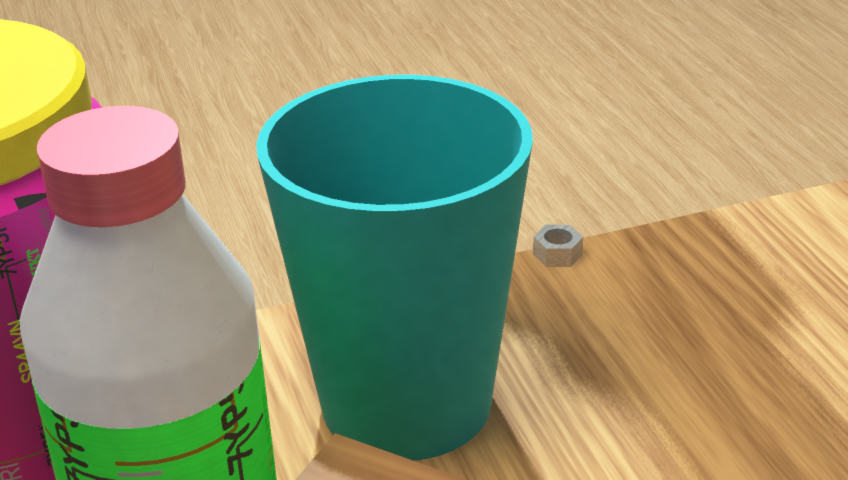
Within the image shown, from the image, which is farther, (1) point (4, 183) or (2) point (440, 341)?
(2) point (440, 341)

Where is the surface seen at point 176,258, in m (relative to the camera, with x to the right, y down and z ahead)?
(-0.054, 0.004, 0.293)

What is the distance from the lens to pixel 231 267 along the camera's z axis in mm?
309

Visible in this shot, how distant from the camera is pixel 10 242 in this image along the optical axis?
335mm

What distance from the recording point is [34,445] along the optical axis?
368 mm

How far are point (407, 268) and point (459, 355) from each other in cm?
4.1

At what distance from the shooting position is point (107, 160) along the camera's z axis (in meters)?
0.28

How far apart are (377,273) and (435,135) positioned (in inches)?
2.76

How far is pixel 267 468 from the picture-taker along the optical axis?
1.098 ft

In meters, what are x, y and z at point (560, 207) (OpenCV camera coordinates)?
(0.181, -0.043, 1.780)

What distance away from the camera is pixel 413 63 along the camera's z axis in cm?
214.9

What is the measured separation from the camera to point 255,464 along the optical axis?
0.33m

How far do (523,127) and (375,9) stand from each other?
1.98m

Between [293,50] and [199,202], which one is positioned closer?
[199,202]

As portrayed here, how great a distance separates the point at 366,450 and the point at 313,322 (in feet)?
0.17

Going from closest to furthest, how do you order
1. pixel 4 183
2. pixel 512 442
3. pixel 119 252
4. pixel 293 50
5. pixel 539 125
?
pixel 119 252 < pixel 4 183 < pixel 512 442 < pixel 539 125 < pixel 293 50

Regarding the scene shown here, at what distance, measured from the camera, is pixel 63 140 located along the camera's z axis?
288 mm

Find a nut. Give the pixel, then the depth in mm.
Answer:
(557, 245), 494 mm
